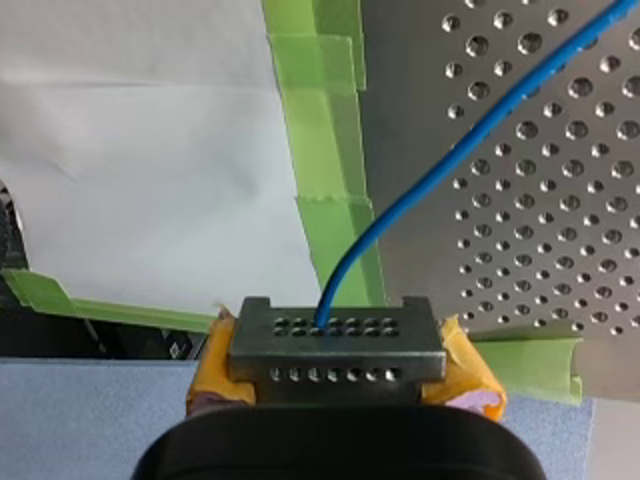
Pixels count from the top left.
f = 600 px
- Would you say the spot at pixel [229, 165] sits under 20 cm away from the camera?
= no
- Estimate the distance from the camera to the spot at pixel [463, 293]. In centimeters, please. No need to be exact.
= 35
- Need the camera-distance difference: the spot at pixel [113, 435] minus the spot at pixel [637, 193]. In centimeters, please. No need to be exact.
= 25
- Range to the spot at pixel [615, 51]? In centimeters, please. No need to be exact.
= 23
